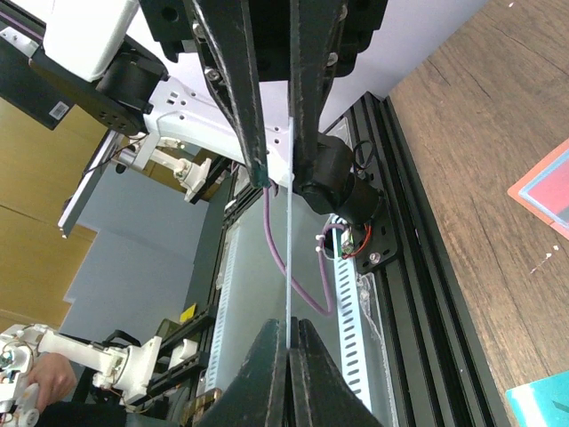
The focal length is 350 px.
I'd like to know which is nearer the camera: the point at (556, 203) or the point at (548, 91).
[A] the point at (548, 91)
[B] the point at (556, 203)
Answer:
B
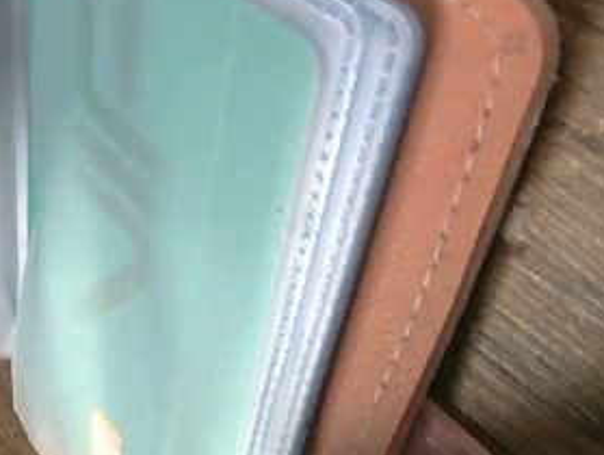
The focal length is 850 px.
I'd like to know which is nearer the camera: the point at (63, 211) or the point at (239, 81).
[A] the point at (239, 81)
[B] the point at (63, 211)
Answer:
A
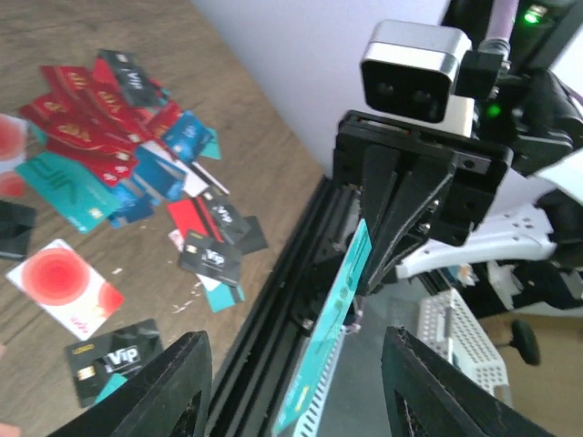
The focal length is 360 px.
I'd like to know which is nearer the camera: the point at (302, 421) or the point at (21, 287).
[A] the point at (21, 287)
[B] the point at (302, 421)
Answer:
A
